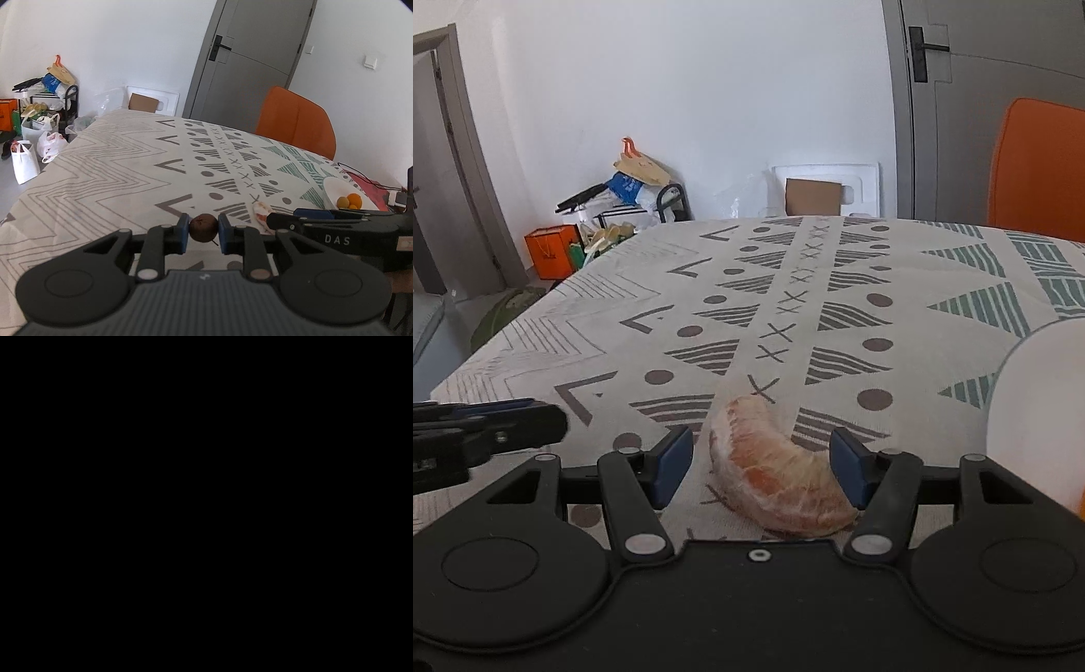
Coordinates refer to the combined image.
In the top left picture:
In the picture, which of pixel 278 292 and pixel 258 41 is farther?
pixel 258 41

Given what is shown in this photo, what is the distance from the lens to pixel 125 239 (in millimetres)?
84

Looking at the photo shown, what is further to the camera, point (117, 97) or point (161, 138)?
point (117, 97)

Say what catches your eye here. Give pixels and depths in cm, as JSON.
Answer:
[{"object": "small round dark-brown fruit", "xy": [203, 228], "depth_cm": 12.8}, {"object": "zigzag-patterned tablecloth", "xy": [108, 165], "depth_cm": 23.2}]

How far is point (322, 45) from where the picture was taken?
3.641 feet

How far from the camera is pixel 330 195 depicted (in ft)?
0.993

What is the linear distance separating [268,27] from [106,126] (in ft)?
5.505

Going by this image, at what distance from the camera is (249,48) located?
1.359m

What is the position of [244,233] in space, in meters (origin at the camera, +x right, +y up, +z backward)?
(0.021, -0.032, -0.096)

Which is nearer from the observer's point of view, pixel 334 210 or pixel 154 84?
pixel 334 210

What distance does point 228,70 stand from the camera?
1.466 meters

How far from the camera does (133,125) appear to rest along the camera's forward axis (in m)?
0.353

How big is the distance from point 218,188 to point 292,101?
2.326 feet

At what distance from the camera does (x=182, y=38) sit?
1269 mm

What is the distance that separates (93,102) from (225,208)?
1642 millimetres

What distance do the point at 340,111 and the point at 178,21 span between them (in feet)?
4.527

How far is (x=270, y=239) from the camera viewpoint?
9.2 centimetres

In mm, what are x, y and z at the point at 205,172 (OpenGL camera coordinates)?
(2, 0, -281)
